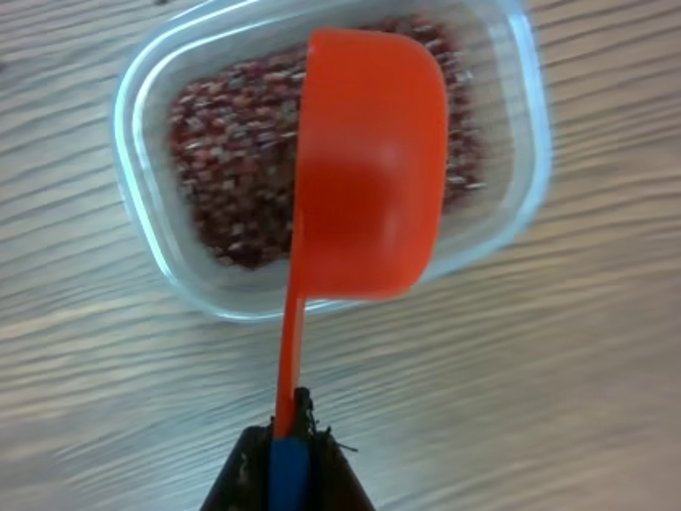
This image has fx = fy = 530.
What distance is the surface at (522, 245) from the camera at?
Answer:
0.296 meters
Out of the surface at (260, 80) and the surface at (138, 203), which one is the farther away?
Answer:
The surface at (260, 80)
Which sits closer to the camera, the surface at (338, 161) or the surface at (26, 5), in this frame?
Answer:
The surface at (338, 161)
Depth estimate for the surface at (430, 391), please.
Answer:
0.304 meters
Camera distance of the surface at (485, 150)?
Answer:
0.234 meters
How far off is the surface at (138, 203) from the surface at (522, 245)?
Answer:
0.206 meters
